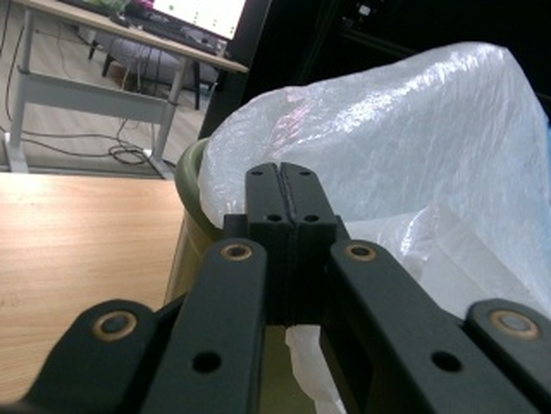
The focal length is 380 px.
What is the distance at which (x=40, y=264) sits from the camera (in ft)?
1.17

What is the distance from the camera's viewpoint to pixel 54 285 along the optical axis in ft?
1.12

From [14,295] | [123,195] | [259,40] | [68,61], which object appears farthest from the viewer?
[68,61]

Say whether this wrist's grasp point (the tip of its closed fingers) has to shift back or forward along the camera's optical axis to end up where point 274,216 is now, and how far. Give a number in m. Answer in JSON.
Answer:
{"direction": "back", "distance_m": 0.019}

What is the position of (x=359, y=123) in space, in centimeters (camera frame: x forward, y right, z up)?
(15.7, 3.4, 3.5)

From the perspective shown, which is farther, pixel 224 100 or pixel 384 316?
pixel 224 100

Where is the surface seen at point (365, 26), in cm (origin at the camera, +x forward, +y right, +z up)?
(149.5, 35.5, 71.2)

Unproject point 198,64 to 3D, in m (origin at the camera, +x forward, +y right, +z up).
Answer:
(3.455, -0.721, 1.329)

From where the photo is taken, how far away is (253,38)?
1739mm

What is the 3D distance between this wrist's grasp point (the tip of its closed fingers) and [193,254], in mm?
95

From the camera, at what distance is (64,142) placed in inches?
77.80

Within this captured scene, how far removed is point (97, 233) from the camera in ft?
1.43

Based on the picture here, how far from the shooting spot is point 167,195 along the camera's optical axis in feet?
1.94

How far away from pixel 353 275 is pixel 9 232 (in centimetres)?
42.8

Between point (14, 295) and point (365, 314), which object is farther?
point (14, 295)

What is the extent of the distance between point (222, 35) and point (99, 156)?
0.92 metres

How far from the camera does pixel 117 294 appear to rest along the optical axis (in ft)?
1.20

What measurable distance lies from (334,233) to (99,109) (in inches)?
79.30

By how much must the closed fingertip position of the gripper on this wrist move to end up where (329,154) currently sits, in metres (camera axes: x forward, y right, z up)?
(0.040, 0.022, 0.016)

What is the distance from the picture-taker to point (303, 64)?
5.344 feet

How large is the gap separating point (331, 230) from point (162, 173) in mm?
2109

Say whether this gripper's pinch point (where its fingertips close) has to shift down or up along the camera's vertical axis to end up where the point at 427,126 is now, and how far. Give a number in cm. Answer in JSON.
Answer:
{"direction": "up", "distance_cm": 3.1}

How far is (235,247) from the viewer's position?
76 mm

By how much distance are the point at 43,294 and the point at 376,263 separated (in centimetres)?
35.2

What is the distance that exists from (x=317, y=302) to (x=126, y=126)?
8.816 feet

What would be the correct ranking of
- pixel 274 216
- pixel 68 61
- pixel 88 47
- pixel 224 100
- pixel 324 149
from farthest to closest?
1. pixel 88 47
2. pixel 68 61
3. pixel 224 100
4. pixel 324 149
5. pixel 274 216

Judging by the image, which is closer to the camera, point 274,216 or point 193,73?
point 274,216
